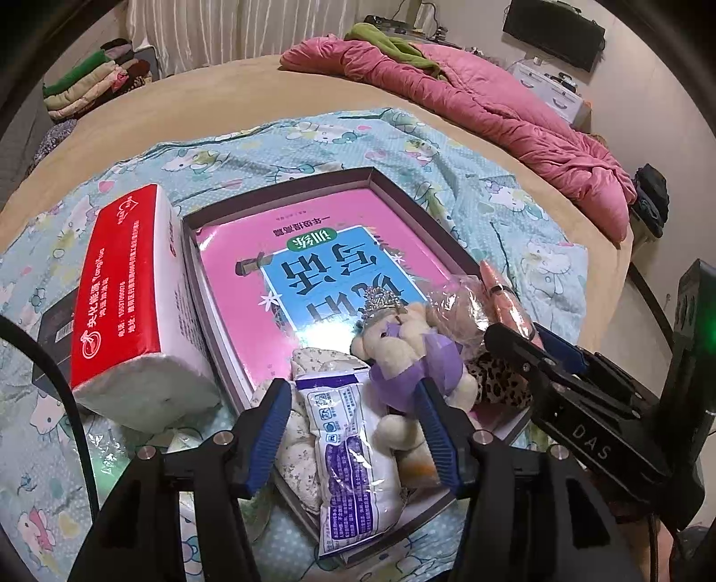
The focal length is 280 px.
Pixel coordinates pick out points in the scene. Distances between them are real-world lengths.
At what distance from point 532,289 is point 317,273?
0.793ft

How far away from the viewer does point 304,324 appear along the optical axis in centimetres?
20.8

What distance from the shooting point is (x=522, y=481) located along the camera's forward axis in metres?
0.060

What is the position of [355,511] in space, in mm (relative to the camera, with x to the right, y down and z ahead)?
(0, 95, 108)

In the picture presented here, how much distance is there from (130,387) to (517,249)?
39.4 cm

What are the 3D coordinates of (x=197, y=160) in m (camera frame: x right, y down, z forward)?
(-0.242, -0.235, 0.323)

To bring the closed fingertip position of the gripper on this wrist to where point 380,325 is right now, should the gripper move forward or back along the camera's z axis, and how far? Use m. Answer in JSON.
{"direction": "forward", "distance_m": 0.052}

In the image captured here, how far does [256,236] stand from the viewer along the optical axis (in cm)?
24.4

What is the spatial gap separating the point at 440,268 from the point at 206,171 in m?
0.341

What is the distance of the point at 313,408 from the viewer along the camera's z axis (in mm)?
143

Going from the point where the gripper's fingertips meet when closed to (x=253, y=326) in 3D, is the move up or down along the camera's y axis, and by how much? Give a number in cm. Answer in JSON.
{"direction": "up", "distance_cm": 2.5}

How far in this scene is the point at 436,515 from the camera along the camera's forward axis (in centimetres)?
12.5

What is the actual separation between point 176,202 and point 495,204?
1.428ft

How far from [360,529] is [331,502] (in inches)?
0.81

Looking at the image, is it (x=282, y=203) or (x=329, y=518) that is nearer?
(x=329, y=518)

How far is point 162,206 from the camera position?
0.168 metres

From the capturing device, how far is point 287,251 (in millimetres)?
242

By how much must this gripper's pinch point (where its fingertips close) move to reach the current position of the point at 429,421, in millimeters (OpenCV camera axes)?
(28, 6, -35)

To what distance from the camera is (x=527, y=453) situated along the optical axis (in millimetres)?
67

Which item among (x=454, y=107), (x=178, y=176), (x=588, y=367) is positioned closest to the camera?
(x=588, y=367)

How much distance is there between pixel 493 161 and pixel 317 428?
22.93 inches

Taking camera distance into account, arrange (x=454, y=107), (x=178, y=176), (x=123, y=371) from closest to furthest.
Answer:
(x=123, y=371) < (x=178, y=176) < (x=454, y=107)

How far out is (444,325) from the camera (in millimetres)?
186

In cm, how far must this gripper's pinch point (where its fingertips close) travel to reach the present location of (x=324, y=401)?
2.5

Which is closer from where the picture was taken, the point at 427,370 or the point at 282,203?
the point at 427,370

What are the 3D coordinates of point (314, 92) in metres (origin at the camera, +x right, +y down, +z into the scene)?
(-0.107, -0.585, 0.548)
